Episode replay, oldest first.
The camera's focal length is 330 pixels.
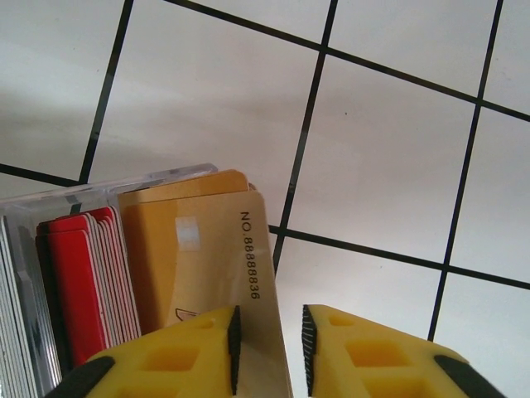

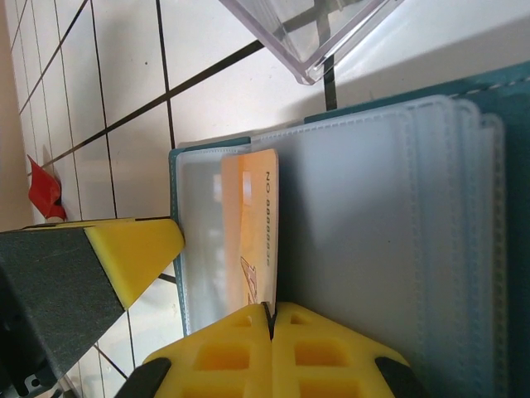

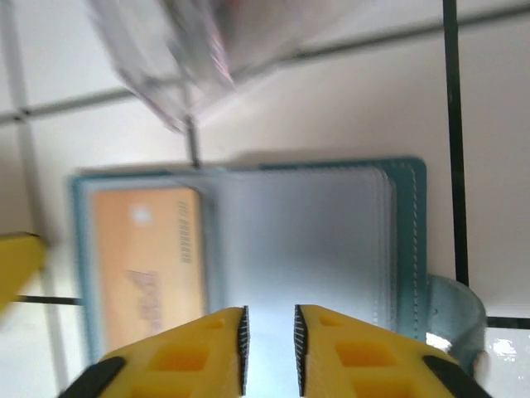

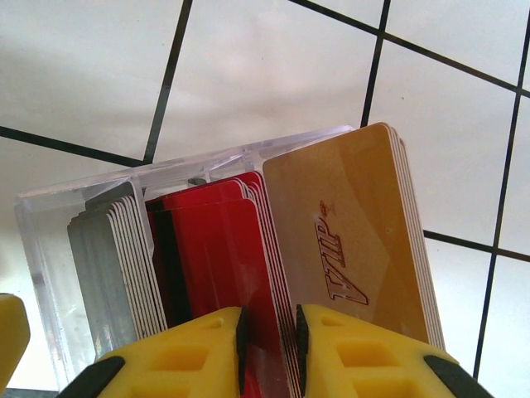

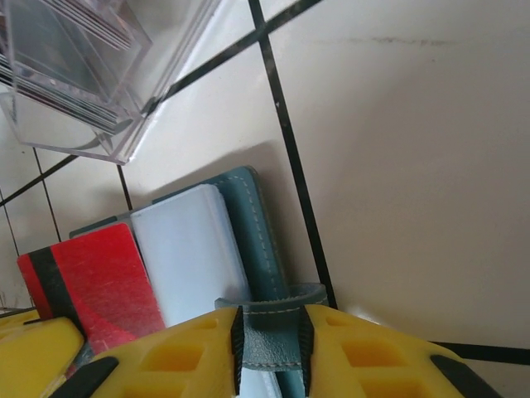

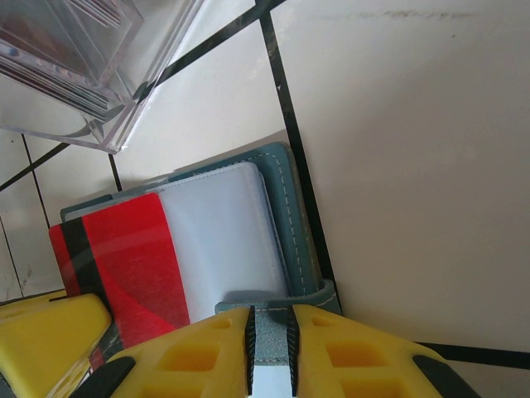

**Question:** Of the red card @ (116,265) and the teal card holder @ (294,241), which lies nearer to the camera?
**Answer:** the teal card holder

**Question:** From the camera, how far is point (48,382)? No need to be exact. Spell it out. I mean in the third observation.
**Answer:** seven inches

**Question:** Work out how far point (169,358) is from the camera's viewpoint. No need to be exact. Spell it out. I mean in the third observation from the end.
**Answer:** three inches

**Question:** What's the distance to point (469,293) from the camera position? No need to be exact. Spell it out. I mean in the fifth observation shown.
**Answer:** three inches

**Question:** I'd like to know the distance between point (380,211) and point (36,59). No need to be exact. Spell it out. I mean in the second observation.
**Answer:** nineteen inches

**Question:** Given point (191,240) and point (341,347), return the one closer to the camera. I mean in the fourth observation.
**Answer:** point (341,347)

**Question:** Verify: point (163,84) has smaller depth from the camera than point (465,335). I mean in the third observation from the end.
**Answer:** yes

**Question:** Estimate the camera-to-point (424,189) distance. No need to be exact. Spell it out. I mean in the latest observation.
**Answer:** three inches

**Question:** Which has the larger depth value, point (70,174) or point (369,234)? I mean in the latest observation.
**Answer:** point (70,174)

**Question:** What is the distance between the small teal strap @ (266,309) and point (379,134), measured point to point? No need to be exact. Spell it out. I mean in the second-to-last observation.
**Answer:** two inches

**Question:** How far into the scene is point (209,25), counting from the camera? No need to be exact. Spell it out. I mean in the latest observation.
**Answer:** four inches

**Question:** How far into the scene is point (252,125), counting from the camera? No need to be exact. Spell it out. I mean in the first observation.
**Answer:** seven inches

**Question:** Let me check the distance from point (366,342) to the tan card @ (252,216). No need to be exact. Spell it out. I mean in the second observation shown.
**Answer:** two inches

